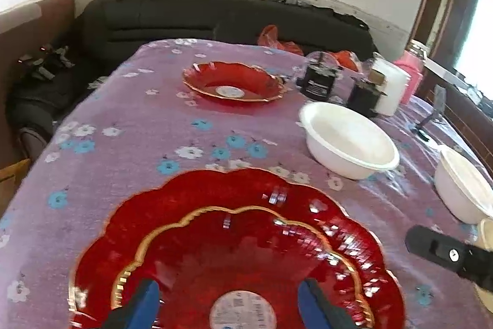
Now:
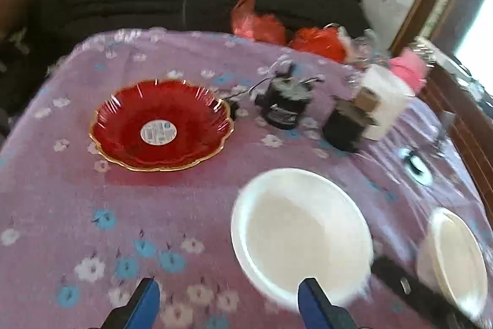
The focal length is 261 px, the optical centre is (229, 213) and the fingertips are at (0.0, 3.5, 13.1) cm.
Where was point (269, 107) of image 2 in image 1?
[307, 83]
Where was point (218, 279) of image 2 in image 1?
[292, 165]
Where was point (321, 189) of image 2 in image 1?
[356, 119]
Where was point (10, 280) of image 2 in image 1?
[112, 156]
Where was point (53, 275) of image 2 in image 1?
[155, 154]
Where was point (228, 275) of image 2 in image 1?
[299, 163]
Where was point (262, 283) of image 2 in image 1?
[329, 155]
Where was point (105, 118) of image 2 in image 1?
[191, 74]
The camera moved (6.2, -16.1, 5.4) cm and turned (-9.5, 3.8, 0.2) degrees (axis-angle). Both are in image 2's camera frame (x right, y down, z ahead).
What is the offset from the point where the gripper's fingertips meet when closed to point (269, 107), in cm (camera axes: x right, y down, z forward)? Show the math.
In image 1: (307, 83)
Lens distortion: too large to triangulate
Depth by eye ≈ 32.5 cm
Right of the camera ≈ 5.3 cm
Down from the camera ≈ -14.1 cm
From the fingertips = (right, down, depth) - fingertips = (5.3, -14.1, 32.5) - (0.0, 3.5, 13.1) = (5.3, -17.6, 19.4) cm
Between the fingers? no
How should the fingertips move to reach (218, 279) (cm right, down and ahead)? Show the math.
In image 1: (292, 165)
Lens distortion: small
Corrected for the turn = (292, 165) rotated by (9.5, -3.8, -0.2) degrees = (276, 119)
Disparity in y = 119 - 279 = -160 px
Pixels from centre = 119 - 213 = -94 px
Depth = (focal length × move down - pixels from centre × move ahead) / disparity = (261 × (-16.1) - (-94) × 5.4) / (-160) = (-4202.1 - (-507.6)) / (-160) = -3694.5 / (-160) = 23.1 cm
Right of the camera = (x - centre x) × depth / focal length = (218 - 229) × 23.1 / 261 = -1.0 cm
Down from the camera = (y - centre y) × depth / focal length = (279 - 213) × 23.1 / 261 = 5.8 cm
From the fingertips = (right, down, depth) - fingertips = (-1.0, 5.8, 23.1) - (0.0, 3.5, 13.1) = (-1.0, 2.3, 10.0) cm
Between the fingers? no
